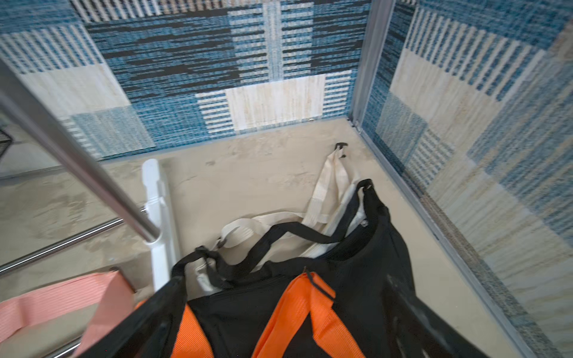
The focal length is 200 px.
Q1. Give me the direct distance from the black bag at <357, 279> to the cream bag at <320, 192>. Use cm. Leave out the unit.
A1. 17.1

Q2. Tell me by how much the point at <92, 147> is farther from the camera than the point at <505, 169>. Use cm. Leave out the unit.
A2. 22.2

Q3. depth of the cream bag at <320, 192> relative to the point at <389, 242>, how much more
Use cm. Leave out the unit.
A3. 11.4

